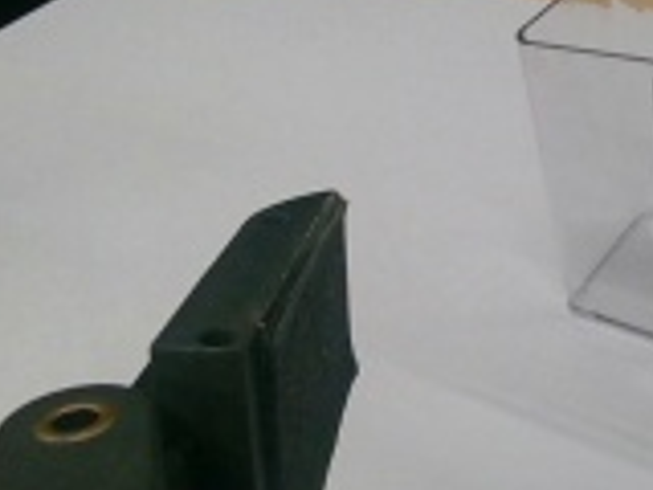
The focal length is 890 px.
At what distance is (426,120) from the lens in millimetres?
413

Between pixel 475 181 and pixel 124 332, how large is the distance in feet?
0.486

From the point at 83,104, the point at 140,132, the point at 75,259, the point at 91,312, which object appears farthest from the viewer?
the point at 83,104

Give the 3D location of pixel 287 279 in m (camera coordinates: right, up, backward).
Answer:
(-0.003, -0.003, -0.087)

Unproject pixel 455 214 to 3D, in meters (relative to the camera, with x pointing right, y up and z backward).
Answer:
(0.052, 0.012, -0.351)

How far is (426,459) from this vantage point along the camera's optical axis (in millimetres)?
262

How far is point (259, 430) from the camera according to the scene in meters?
0.077

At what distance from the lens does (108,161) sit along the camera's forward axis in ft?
1.525

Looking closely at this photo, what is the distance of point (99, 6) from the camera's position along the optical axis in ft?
2.107

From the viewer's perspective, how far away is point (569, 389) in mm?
264

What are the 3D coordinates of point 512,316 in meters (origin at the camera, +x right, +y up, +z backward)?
(0.063, -0.024, -0.297)

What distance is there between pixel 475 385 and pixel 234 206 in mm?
161

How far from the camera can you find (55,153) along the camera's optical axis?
487mm

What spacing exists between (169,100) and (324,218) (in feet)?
1.373

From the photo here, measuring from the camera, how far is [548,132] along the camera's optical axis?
0.807 ft

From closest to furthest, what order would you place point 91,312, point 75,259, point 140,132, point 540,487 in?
point 540,487
point 91,312
point 75,259
point 140,132

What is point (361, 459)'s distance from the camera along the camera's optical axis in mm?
270

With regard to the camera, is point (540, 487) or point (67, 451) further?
point (540, 487)

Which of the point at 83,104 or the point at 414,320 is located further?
the point at 83,104

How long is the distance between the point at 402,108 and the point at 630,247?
19.7cm

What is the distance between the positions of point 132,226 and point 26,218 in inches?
2.35

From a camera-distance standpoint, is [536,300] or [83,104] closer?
[536,300]

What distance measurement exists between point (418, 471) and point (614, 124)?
11.5cm
